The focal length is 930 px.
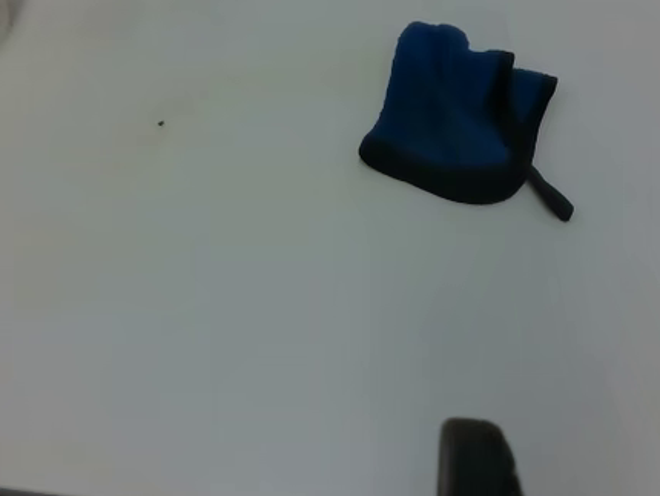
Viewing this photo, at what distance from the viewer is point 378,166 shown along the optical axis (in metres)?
0.576

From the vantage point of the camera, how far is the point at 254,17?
25.26 inches

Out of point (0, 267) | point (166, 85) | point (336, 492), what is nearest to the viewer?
point (336, 492)

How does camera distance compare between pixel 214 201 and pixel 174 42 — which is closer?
pixel 214 201

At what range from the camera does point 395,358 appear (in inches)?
20.26

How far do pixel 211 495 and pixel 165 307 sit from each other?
11.1 cm

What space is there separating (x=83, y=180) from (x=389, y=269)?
198 millimetres

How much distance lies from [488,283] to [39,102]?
0.312 metres

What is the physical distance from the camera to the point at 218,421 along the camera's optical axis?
0.497 meters

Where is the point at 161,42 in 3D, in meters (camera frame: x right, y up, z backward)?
(-0.114, 0.140, -0.631)

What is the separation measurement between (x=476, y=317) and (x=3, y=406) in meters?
0.263

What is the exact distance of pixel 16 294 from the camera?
21.12 inches

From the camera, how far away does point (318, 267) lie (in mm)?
543

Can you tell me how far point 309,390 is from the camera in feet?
1.660

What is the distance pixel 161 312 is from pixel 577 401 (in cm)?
23.2

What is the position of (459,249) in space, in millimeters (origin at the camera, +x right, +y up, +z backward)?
(76, -1, -549)

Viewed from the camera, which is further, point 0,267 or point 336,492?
point 0,267

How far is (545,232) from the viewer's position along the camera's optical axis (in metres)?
0.553

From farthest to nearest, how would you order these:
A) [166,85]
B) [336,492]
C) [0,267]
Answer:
[166,85] > [0,267] > [336,492]

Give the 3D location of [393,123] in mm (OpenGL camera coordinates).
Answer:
(40, 77, -580)

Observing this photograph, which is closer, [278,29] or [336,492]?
[336,492]

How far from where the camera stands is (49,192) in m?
0.571

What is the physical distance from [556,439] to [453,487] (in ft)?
1.330
